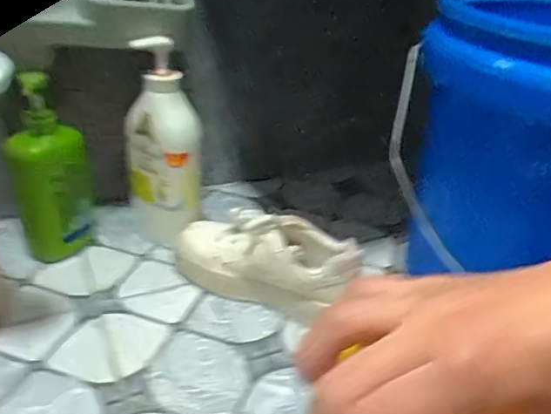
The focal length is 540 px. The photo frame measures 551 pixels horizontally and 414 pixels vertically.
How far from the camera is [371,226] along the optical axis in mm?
851

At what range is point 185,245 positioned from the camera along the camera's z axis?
683 millimetres

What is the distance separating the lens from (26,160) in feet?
2.15

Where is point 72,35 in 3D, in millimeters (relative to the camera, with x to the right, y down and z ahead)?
(-238, -201, 630)

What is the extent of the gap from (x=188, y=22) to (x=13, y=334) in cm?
42.4

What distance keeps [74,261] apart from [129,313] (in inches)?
5.55

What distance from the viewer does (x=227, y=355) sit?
58.8 centimetres

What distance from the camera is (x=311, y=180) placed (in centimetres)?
94.4

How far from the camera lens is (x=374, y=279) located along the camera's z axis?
0.22 m

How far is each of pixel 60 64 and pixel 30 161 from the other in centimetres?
13.3

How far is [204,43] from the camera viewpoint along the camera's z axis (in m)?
0.73

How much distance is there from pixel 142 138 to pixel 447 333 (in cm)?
58.3

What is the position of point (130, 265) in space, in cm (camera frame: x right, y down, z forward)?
(-19.5, 7.8, 72.4)

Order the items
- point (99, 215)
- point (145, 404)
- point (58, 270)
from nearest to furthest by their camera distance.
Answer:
point (145, 404), point (58, 270), point (99, 215)

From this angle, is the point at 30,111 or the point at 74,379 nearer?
the point at 74,379

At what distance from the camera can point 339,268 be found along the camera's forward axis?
1.962ft

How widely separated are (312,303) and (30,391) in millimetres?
305

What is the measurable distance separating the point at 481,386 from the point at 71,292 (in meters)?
0.59

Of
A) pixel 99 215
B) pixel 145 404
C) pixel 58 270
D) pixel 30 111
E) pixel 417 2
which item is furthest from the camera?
pixel 99 215

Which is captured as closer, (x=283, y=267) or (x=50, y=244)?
(x=283, y=267)

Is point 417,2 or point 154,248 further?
point 154,248

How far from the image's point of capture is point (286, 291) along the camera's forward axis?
0.63 m

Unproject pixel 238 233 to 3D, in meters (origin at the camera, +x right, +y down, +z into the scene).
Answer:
(-0.045, 0.032, 0.659)
